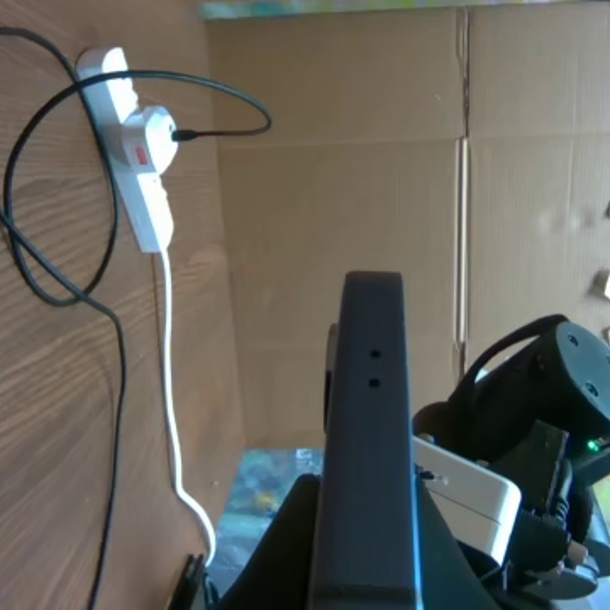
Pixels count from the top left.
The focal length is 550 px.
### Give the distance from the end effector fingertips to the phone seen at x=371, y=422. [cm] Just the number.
1.9

